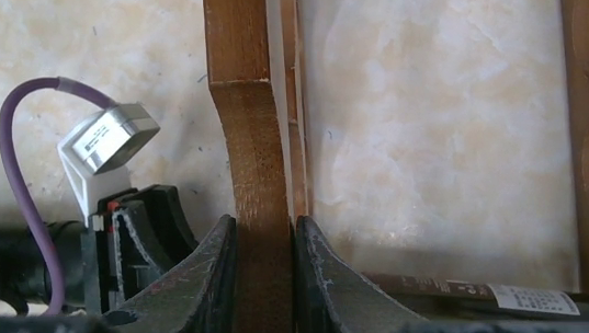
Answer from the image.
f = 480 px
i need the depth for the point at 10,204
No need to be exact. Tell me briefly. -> Close to 39 cm.
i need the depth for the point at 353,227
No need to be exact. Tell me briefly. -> Looks like 37 cm.
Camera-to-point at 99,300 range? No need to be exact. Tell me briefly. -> Roughly 28 cm from the viewpoint.
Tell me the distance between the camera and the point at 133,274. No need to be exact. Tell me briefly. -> Looks like 29 cm.
